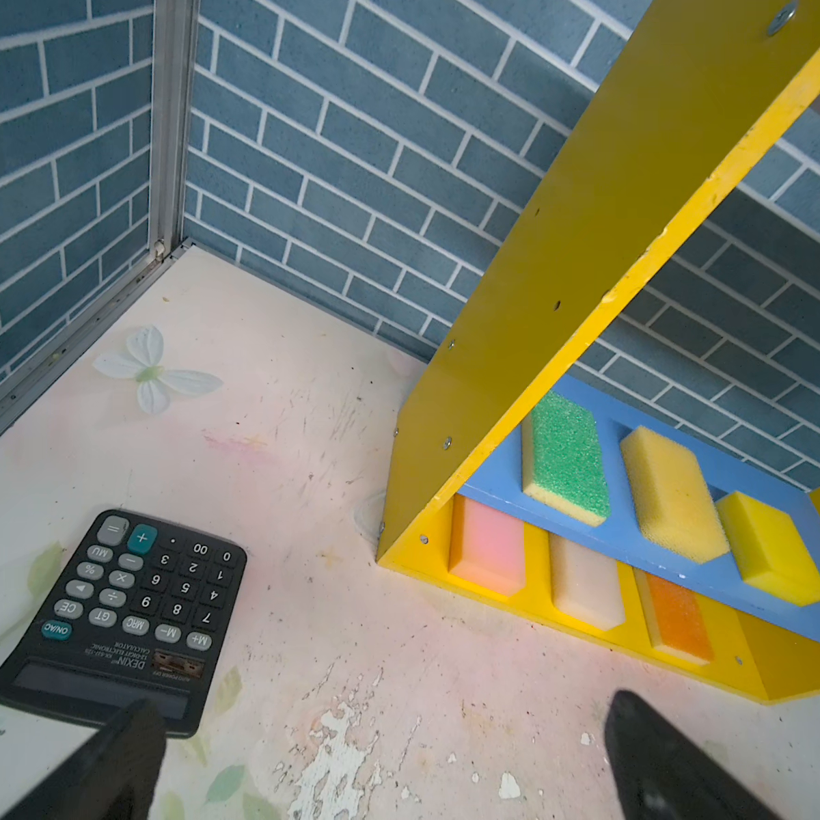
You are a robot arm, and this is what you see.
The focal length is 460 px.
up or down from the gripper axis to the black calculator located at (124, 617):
down
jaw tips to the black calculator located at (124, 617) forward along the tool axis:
18 cm
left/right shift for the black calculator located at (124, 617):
left 17 cm
